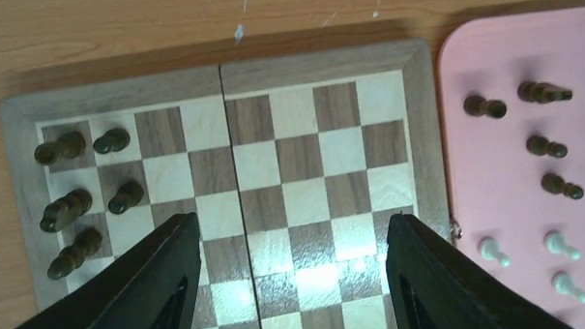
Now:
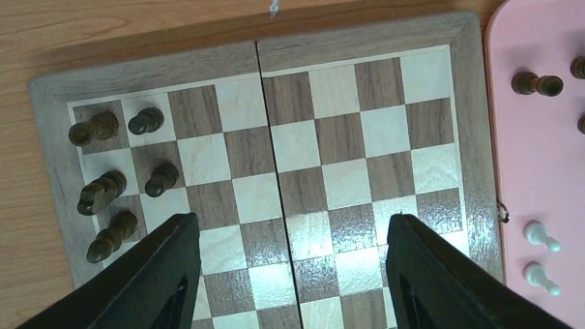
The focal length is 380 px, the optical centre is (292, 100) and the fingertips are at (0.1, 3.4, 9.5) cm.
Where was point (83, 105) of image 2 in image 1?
[51, 126]
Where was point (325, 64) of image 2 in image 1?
[285, 87]
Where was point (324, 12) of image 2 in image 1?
[286, 38]
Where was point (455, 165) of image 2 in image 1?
[410, 184]
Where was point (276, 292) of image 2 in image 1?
[238, 308]
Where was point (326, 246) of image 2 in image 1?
[286, 262]
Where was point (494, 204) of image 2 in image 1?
[447, 221]
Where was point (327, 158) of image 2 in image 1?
[287, 177]
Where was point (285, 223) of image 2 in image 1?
[247, 239]
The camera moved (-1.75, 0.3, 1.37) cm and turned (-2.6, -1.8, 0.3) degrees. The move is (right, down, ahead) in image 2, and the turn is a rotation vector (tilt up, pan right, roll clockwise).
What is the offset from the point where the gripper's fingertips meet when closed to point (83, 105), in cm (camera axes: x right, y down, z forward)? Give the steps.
Match in image 1: (51, 126)
Lens distortion: small
Corrected for the turn = (51, 126) rotated by (2.6, 1.8, -0.3) degrees = (68, 110)
Parallax in x = 68 - 83 = -15 px
Pixels from centre = 68 - 292 = -224 px
Depth = (focal length * move right - pixels from centre * move ahead) / parallax = (380 * (-1.75) - (-224) * 1.37) / (-15) = (-665 - (-306.88)) / (-15) = -358.12 / (-15) = 23.9 cm
Right of the camera: about -13.3 cm
Down from the camera: about 0.3 cm
From the fingertips = (right, down, depth) - fingertips = (-13.3, 0.3, 23.9) - (0.1, 3.4, 9.5) = (-13.4, -3.1, 14.4) cm
Between the fingers? no
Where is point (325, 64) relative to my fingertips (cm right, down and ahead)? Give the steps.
Match in image 1: (285, 87)
Lens distortion: small
Corrected for the turn = (285, 87) rotated by (2.6, 1.8, -0.3) degrees = (297, 70)
Parallax in x = 297 - 325 = -28 px
Pixels from centre = 297 - 292 = 5 px
Depth = (focal length * move right - pixels from centre * move ahead) / parallax = (380 * (-1.75) - 5 * 1.37) / (-28) = (-665 - 6.85) / (-28) = -671.85 / (-28) = 24.0 cm
Right of the camera = (x - centre x) * depth / focal length = (325 - 292) * 24.0 / 380 = 2.1 cm
Down from the camera = (y - centre y) * depth / focal length = (64 - 100) * 24.0 / 380 = -2.3 cm
From the fingertips = (right, down, depth) - fingertips = (2.1, -2.3, 24.0) - (0.1, 3.4, 9.5) = (2.0, -5.7, 14.5) cm
Between the fingers? no
